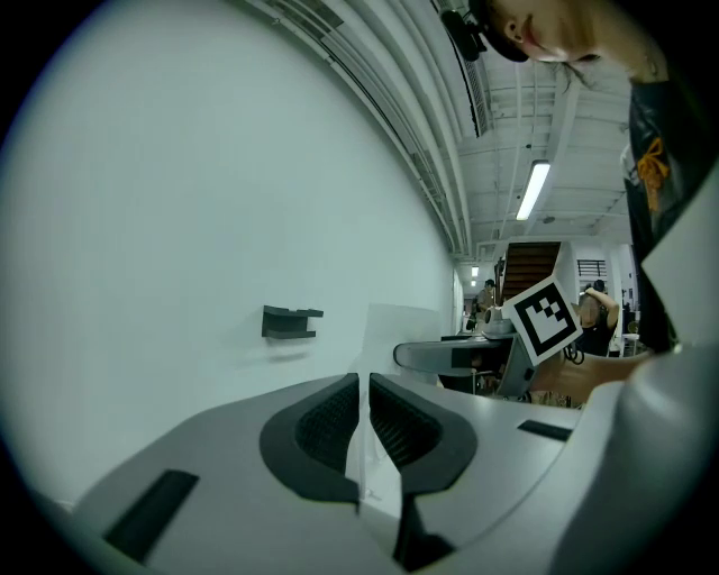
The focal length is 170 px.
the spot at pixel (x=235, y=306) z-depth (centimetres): 41.7
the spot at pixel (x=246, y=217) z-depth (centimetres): 43.1
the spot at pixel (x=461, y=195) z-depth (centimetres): 177.0
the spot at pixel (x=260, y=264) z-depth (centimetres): 47.8
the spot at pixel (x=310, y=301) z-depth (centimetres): 64.0
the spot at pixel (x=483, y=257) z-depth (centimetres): 365.6
